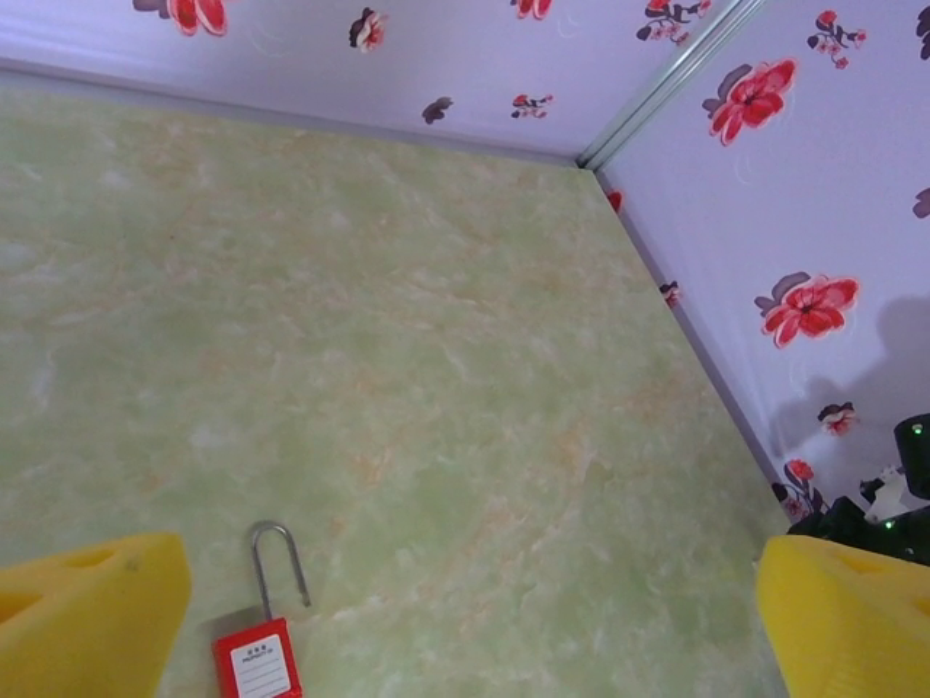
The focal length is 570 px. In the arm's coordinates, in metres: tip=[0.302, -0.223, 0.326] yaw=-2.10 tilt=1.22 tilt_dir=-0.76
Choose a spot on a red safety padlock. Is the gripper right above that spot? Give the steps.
Red safety padlock: pixel (256, 668)
Spot straight below the gripper: (175, 692)
Gap right in the picture ≈ 0.035 m
Gap up in the picture ≈ 0.013 m
Picture right, in the arm's axes = (cos(yaw), sin(yaw)) = (cos(-2.10), sin(-2.10)) = (-0.505, -0.863)
Picture up, in the arm's axes = (-sin(yaw), cos(yaw)) = (0.863, -0.505)
Move = gap right * picture right + gap up * picture up = 0.035 * (-0.505, -0.863) + 0.013 * (0.863, -0.505) = (-0.006, -0.037) m
Goal = tip + move = (0.302, -0.223) + (-0.006, -0.037) = (0.296, -0.260) m
Length of the move = sqrt((-0.006)^2 + (-0.037)^2) = 0.037 m
Lined up (within 0.02 m)? 0.037 >= 0.02, so no
